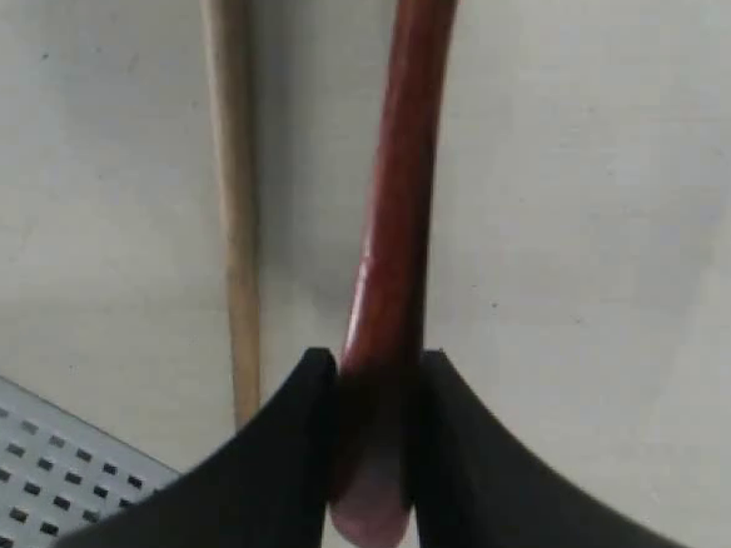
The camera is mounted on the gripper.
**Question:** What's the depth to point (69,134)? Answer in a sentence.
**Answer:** I'd estimate 12.8 cm.

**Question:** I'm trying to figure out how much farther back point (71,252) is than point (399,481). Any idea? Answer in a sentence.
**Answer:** My estimate is 4.1 cm.

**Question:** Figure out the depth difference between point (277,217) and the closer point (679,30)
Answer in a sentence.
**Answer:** Point (277,217) is 3.4 cm farther back.

